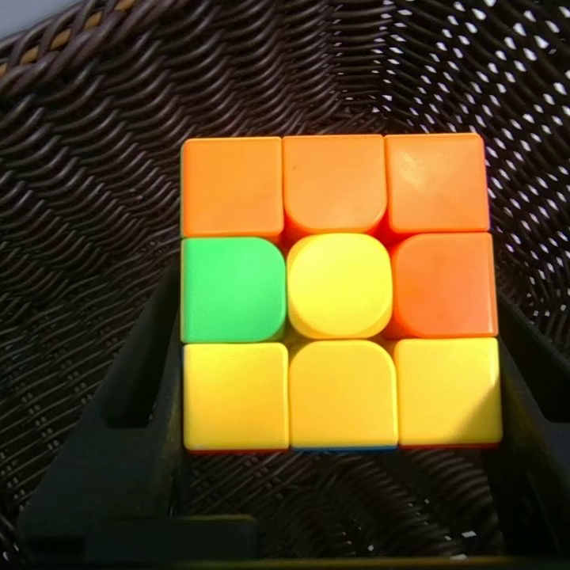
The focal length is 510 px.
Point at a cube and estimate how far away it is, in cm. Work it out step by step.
Position in the image: (233, 266)
Edge pixels: (233, 237), (233, 342)
Size in pixels = 342 − 237 = 105 px
Actual size ≈ 2.0 cm
Distance = focal length × actual size ÷ size in pixels = 510 × 2.0 ÷ 105 = 9.7 cm
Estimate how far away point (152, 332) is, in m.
0.105
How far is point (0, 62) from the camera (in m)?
0.144
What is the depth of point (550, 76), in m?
0.165
